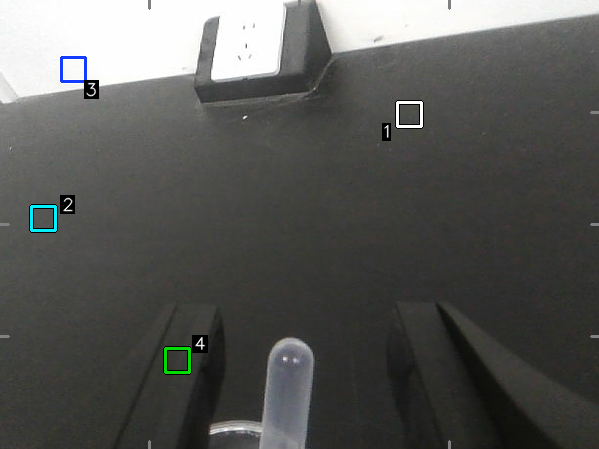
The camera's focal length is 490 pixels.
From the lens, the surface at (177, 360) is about 93 mm away.
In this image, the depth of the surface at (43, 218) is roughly 501 mm.
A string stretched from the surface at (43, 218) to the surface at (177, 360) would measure 473 mm.
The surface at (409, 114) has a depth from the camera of 443 mm.
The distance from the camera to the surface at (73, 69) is 744 mm.
